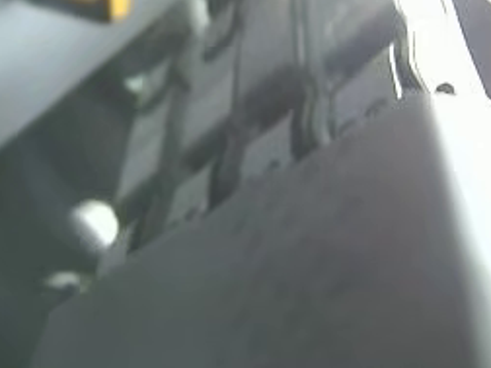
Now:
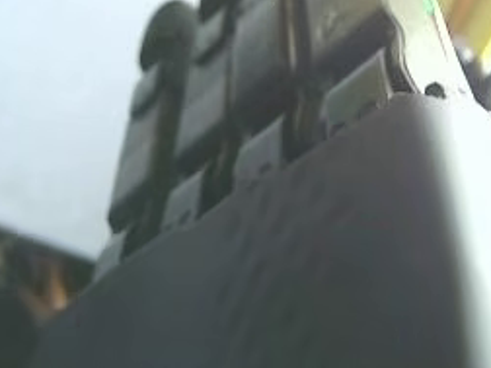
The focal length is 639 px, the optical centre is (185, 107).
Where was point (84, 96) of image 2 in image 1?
out of view
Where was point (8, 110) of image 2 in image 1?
out of view
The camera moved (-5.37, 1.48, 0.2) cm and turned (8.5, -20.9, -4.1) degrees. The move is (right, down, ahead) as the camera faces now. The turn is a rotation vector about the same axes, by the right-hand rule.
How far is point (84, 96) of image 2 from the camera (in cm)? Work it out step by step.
Match in image 1: out of view, so can't triangulate
Estimated depth ≈ 36.1 cm
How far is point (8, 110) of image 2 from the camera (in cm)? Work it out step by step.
Match in image 1: out of view, so can't triangulate
Estimated depth ≈ 33.7 cm
